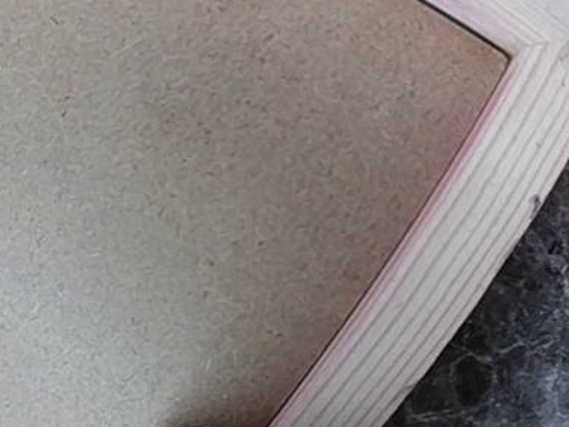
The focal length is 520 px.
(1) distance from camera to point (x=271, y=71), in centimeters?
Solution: 9.0 centimeters
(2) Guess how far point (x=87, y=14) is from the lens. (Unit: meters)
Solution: 0.092 meters
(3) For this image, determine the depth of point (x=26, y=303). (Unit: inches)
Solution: 3.9 inches
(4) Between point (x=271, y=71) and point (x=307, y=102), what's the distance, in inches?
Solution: 0.3 inches
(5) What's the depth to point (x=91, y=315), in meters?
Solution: 0.098 meters
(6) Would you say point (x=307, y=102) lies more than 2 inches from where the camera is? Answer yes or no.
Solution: yes
